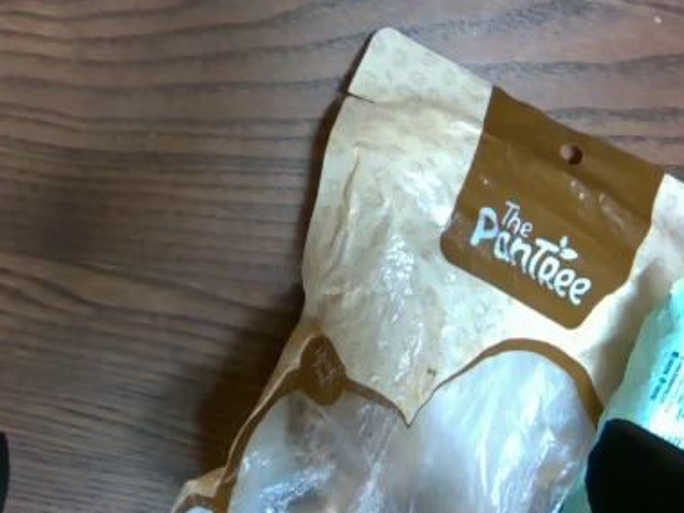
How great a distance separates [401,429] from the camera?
7.18 inches

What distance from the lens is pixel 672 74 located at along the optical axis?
0.210 meters

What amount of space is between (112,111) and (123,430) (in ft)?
0.388

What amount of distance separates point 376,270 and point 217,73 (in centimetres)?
8.5

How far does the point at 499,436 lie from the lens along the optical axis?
0.206 meters

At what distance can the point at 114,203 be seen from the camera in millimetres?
198

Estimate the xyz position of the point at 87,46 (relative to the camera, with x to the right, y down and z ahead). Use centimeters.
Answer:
(-8.6, -7.1, 18.7)

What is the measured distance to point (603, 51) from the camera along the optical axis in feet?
0.677

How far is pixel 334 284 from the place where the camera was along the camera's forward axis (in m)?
0.180

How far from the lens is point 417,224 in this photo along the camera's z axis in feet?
0.590

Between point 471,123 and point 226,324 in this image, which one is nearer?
point 471,123

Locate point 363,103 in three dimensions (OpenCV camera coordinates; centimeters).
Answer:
(0.6, -4.8, 18.6)

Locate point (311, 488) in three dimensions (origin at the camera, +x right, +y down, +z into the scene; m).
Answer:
(-0.010, 0.074, 0.187)

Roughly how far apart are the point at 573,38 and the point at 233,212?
12.9 cm

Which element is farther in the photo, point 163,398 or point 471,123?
point 163,398

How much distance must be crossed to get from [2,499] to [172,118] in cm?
13.5

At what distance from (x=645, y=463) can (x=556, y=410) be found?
5.31 inches

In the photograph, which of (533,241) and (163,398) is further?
(163,398)

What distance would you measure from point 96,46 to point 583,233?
0.565ft

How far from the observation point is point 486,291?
0.189 metres

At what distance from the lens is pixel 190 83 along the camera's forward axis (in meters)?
0.193
